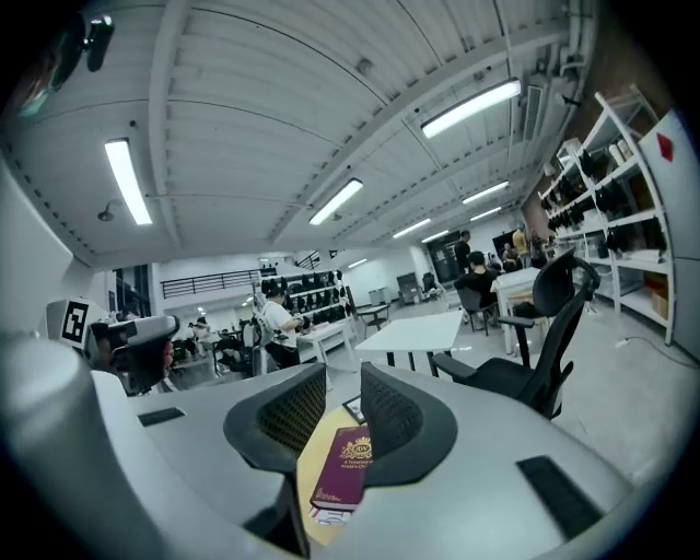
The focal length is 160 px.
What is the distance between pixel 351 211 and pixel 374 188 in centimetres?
83.4

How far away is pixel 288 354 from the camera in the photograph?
191.6cm

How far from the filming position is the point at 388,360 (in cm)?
118.8

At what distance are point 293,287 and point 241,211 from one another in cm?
172.3

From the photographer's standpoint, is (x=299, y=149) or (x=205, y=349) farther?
(x=205, y=349)

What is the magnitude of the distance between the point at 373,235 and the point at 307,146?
3644mm

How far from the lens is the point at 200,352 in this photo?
276.5cm

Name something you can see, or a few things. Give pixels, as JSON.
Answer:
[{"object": "book", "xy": [343, 467]}]

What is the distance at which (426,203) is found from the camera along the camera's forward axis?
387.7 cm

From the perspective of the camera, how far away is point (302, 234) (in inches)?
157.97

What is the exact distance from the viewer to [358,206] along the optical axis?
132.49 inches

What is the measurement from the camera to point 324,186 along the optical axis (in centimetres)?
216.4

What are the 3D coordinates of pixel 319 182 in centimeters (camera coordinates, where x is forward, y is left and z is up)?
(212.4, 39.2, 143.0)

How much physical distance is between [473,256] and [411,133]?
71.95 inches

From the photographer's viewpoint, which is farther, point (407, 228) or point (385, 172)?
point (407, 228)

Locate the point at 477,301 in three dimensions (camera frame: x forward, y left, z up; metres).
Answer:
(1.939, -1.789, -0.254)

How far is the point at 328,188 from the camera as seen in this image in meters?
2.514

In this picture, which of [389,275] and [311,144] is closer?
[311,144]
